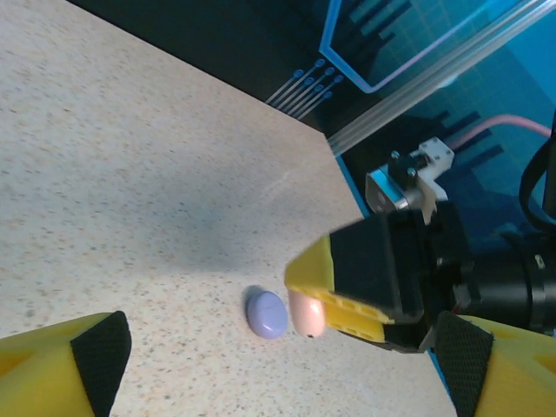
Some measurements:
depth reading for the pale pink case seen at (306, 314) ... 20.4 cm
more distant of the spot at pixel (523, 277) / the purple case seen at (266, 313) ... the purple case seen at (266, 313)
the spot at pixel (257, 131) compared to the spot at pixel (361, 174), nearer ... the spot at pixel (257, 131)
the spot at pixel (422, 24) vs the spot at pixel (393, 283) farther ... the spot at pixel (422, 24)
